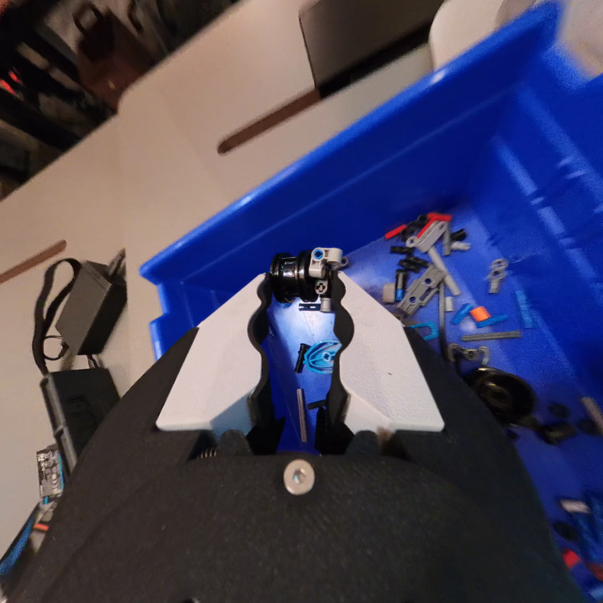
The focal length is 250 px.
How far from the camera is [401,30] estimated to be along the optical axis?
0.214 metres

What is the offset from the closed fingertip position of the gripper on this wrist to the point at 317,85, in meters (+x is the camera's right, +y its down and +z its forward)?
(0.015, -0.189, 0.087)

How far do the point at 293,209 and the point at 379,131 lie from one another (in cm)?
5.4

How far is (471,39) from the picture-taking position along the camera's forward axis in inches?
7.41

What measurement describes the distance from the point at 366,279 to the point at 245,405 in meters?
0.154

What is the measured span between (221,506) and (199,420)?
2.2cm

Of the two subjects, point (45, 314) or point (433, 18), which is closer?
point (433, 18)

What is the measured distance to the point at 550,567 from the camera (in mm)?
42

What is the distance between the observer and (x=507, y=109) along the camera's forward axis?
11.7cm

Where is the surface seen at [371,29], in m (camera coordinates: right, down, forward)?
(0.063, -0.242, 0.225)

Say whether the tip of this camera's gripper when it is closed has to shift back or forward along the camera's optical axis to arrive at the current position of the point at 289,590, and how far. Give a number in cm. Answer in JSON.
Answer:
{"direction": "back", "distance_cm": 11.5}

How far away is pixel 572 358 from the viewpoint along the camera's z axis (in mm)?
144

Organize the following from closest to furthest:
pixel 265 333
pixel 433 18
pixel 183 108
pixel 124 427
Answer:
pixel 124 427
pixel 265 333
pixel 433 18
pixel 183 108

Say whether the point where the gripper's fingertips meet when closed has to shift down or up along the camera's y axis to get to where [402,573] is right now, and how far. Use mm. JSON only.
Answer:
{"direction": "down", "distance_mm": 57}

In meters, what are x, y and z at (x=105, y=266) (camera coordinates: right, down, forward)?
(-0.262, -0.047, 0.338)

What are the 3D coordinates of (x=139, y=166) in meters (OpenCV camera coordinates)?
(-0.209, -0.175, 0.328)

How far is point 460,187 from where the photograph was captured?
0.550 ft

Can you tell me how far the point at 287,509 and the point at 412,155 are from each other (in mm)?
153

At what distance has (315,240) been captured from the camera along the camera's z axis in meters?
0.174

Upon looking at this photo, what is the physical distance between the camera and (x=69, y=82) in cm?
167.2

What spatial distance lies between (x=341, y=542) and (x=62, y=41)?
2578 millimetres

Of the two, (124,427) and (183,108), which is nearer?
(124,427)

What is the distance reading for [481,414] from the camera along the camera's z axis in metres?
0.064

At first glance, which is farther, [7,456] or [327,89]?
[7,456]

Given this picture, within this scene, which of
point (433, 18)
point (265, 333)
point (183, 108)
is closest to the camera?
point (265, 333)

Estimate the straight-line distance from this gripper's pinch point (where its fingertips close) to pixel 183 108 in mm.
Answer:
307

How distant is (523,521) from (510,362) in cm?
14.5
